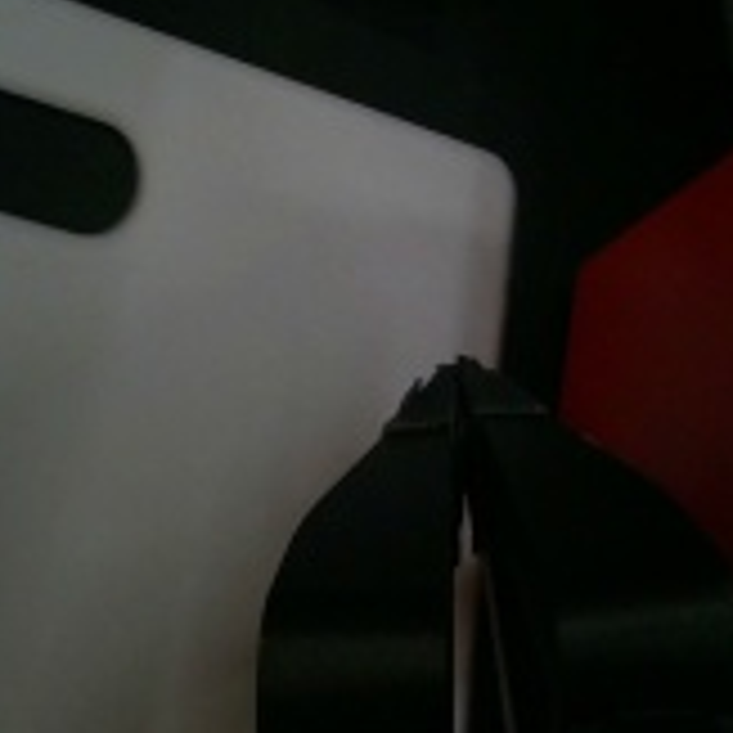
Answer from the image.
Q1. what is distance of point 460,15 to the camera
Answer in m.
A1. 0.208 m

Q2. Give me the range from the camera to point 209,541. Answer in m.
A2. 0.176 m

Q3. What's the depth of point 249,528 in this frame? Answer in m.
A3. 0.179 m

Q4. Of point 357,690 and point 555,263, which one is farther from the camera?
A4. point 555,263

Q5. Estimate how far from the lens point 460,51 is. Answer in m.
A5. 0.206 m

